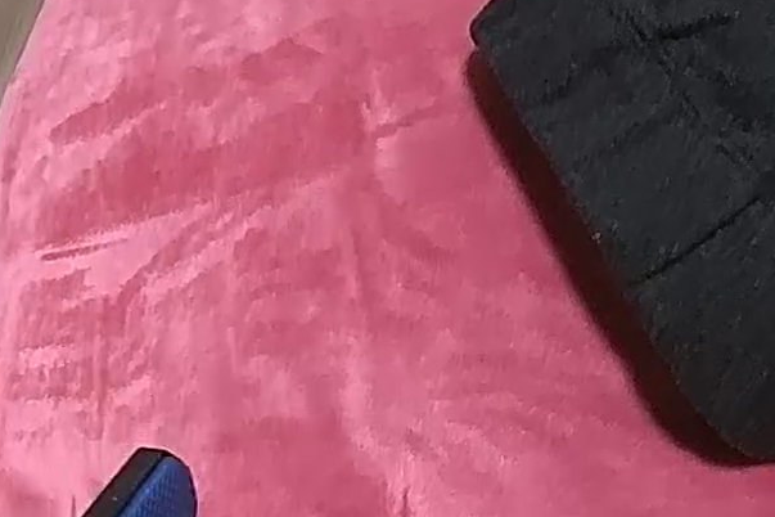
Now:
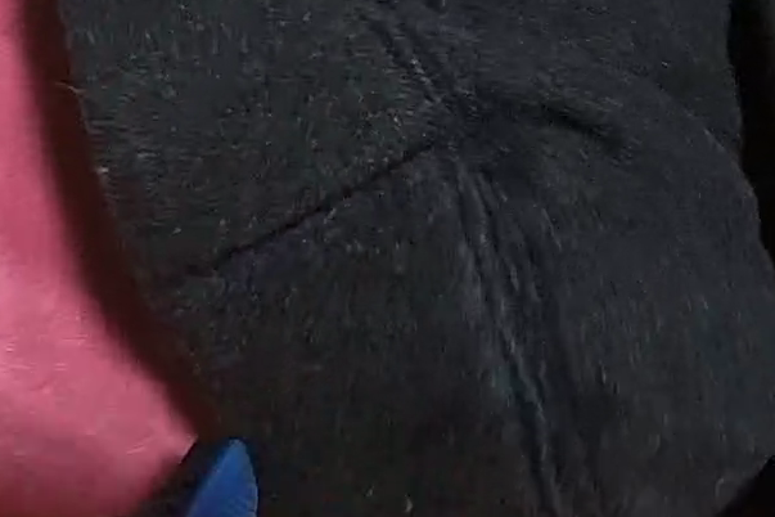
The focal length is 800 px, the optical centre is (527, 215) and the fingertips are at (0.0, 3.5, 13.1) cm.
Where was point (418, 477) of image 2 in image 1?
out of view
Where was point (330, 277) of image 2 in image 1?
[719, 268]
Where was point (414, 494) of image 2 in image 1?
out of view
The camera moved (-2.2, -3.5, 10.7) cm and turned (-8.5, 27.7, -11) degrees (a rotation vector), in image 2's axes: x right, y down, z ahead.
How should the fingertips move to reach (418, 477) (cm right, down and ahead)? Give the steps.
In image 1: out of view, so can't triangulate
Depth by eye ≈ 11.7 cm
Right of the camera ≈ -1.7 cm
Down from the camera ≈ 4.0 cm
From the fingertips = (right, down, depth) - fingertips = (-1.7, 4.0, 11.7) - (0.0, 3.5, 13.1) = (-1.7, 0.5, -1.4) cm
Between the fingers? yes
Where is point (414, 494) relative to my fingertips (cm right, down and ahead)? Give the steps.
In image 1: out of view, so can't triangulate
Depth by eye ≈ 11.7 cm
Right of the camera ≈ -1.7 cm
Down from the camera ≈ 4.3 cm
From the fingertips = (right, down, depth) - fingertips = (-1.7, 4.3, 11.7) - (0.0, 3.5, 13.1) = (-1.7, 0.8, -1.4) cm
Between the fingers? yes
